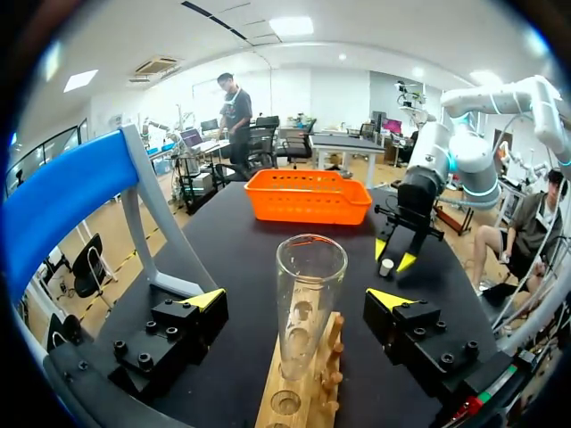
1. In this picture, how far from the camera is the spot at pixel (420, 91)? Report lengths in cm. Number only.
354.0
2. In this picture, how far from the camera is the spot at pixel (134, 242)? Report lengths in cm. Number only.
21.7
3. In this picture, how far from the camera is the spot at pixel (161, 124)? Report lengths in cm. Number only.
181.5
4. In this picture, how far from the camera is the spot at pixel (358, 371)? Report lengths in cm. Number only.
17.0
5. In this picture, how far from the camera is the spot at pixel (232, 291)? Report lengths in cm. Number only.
28.4
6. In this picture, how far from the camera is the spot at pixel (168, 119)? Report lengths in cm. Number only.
386.9
